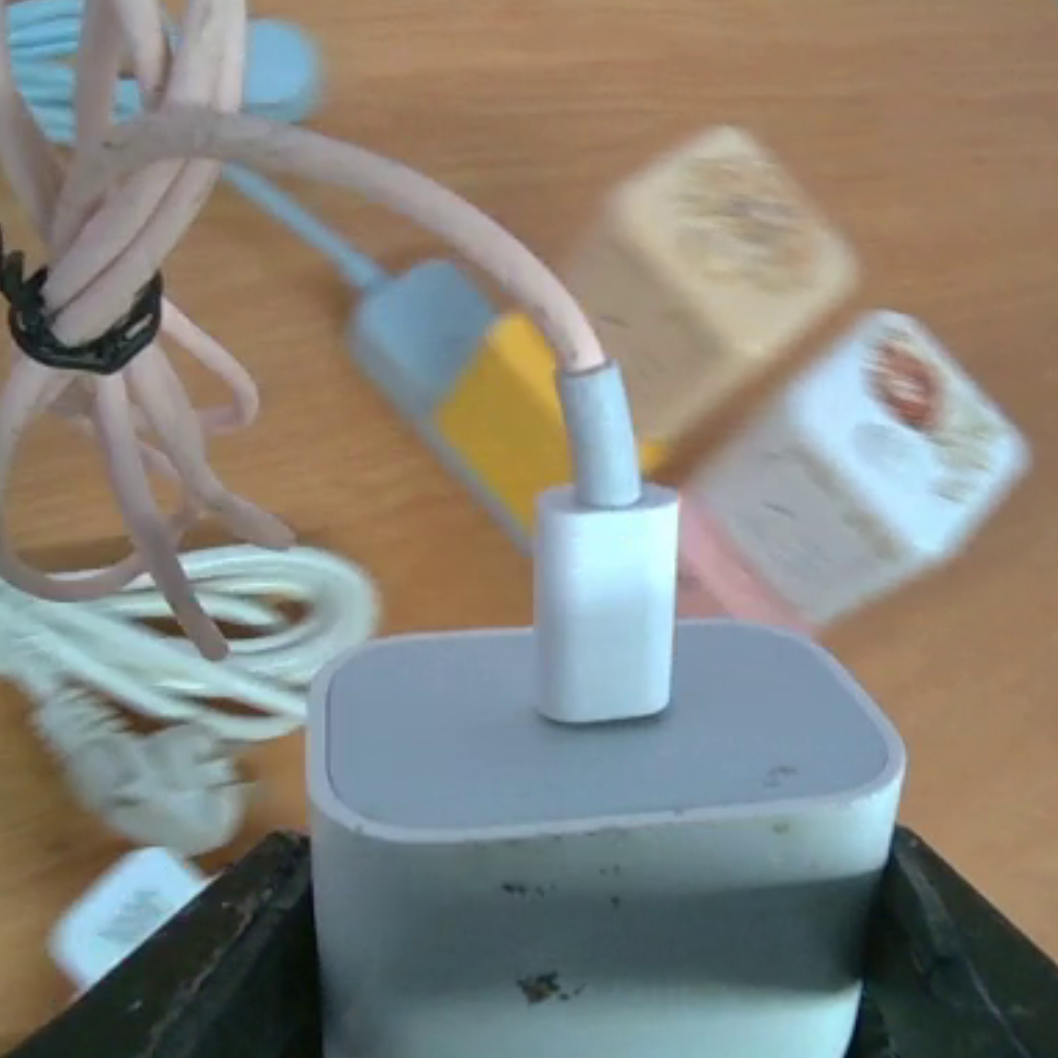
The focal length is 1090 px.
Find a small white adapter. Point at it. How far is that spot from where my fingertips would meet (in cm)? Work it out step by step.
Where the fingertips would meet: at (587, 890), depth ≈ 9.5 cm
Small white adapter: at (592, 931), depth ≈ 7.4 cm
Forward = object depth - fingertip depth = 7.4 - 9.5 = -2.1 cm
Right of the fingertips ≈ 0.0 cm
Down from the fingertips ≈ -0.5 cm
Total distance = √(forward² + right² + down²) = √((-2.1)² + 0.0² + (-0.5)²) = 2.2 cm
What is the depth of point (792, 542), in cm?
28.7
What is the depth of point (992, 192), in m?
0.577
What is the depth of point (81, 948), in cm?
21.6
